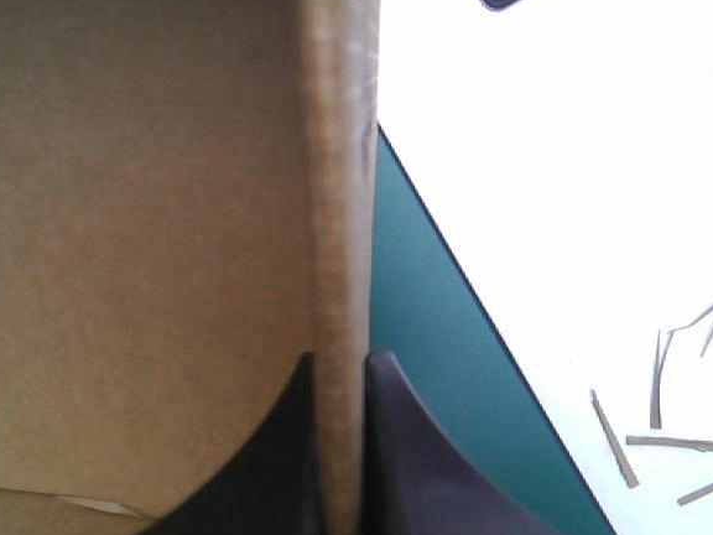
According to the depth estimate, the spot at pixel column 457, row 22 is 11.7 inches from the camera.
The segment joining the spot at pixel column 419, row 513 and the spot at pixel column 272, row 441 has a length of 1.0 inches.
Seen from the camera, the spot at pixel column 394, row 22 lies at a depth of 11.7 inches.
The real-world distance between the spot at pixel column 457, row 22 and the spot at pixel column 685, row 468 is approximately 9.4 inches.
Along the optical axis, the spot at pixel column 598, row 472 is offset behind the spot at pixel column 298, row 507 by 9.1 inches.
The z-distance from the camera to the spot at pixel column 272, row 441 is 3.4 inches.
